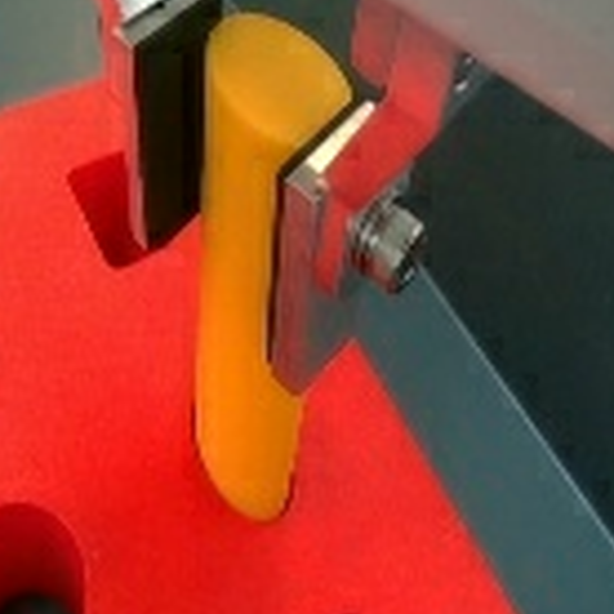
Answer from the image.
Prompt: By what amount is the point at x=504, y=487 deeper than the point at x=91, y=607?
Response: 11.4 cm.

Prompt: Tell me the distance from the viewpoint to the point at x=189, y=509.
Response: 18.4 cm.

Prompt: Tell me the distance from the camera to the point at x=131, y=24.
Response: 12.7 cm.

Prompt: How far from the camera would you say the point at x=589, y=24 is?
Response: 6.9 cm.

